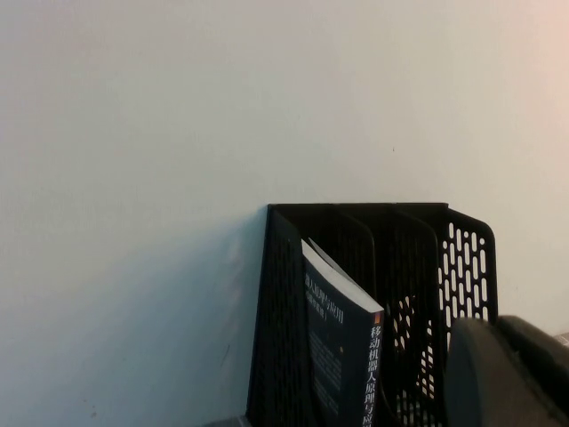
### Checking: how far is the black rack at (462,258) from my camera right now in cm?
69.4 centimeters

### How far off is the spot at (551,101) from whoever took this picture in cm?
78.0 centimeters

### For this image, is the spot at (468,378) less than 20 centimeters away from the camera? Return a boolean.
true

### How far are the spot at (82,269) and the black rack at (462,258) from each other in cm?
45.9 centimeters

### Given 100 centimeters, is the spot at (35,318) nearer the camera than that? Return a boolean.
true

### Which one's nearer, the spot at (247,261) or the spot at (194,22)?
the spot at (194,22)

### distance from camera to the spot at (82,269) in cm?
52.4 centimeters

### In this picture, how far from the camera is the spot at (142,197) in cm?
53.1 centimeters

